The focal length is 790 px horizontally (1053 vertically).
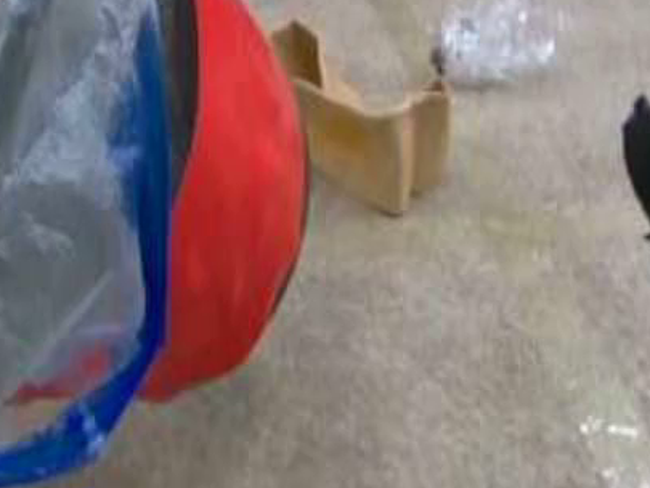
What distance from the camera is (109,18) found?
0.23 meters

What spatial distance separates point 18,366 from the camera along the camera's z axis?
225 millimetres

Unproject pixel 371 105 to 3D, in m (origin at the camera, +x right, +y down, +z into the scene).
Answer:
(0.045, -0.105, 0.782)

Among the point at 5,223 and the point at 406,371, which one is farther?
the point at 406,371

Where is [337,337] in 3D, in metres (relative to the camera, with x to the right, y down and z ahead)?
(0.007, 0.047, 0.541)

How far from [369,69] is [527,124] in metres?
0.17

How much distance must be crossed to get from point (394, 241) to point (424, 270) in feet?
0.11

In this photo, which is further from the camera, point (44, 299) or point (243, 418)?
point (243, 418)

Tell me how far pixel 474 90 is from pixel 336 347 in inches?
14.01

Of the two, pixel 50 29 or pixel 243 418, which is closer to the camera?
pixel 50 29

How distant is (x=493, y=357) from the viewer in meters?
0.54

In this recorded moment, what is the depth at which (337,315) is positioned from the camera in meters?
0.56

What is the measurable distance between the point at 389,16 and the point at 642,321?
470 millimetres

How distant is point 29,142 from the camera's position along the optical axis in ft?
0.68

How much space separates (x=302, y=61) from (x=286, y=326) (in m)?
0.24

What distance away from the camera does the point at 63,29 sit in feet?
0.69

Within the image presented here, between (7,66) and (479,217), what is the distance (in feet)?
1.64

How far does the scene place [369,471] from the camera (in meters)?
0.47

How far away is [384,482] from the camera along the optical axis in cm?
46.0

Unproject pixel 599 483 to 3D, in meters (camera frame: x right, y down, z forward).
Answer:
(0.153, 0.100, 0.469)

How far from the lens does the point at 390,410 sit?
1.631 feet
